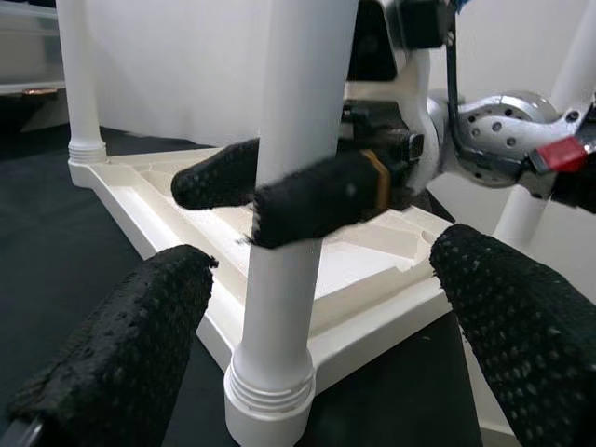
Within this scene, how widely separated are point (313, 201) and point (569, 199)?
17.2cm

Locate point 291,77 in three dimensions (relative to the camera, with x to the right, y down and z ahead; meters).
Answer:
(-0.003, -0.051, 0.136)

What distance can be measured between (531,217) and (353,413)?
276 mm

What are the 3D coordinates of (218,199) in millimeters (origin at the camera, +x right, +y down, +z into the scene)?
(-40, -10, 184)

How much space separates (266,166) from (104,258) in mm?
268

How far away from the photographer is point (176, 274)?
0.267ft

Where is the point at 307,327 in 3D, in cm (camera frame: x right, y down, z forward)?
(0.4, 5.5, 19.7)

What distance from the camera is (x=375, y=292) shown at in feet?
0.976

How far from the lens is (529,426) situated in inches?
2.58

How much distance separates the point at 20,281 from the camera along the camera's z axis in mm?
308

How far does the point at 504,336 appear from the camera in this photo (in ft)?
0.236

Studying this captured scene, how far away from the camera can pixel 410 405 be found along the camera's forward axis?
25.5 cm

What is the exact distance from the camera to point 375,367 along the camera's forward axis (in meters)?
0.281

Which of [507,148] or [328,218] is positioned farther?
[507,148]

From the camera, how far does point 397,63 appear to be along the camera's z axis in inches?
6.60

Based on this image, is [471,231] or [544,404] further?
[471,231]

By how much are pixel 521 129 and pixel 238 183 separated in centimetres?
16.3

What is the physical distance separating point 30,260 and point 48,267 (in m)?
0.023

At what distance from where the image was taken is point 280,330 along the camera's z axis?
188mm

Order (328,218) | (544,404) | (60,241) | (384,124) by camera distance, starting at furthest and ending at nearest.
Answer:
(60,241) → (384,124) → (328,218) → (544,404)

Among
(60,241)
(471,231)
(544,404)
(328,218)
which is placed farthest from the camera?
(60,241)

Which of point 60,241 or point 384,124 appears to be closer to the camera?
point 384,124

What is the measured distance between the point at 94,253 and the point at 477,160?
1.095 ft
